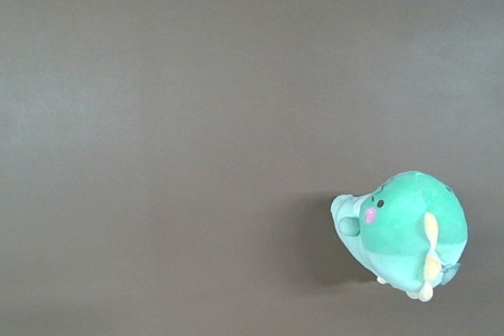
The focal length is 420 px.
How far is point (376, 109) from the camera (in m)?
0.558
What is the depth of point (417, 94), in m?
0.554
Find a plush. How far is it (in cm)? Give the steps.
Position in the image: (404, 231)
Opposite edges: (372, 192), (454, 275)
Apparent size = √((454 - 372)² + (275 - 192)²) = 117 px
Physical size ≈ 11.3 cm
Depth = focal length × physical size / apparent size = 420 × 11.3 / 117 = 40.6 cm
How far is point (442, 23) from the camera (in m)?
0.540
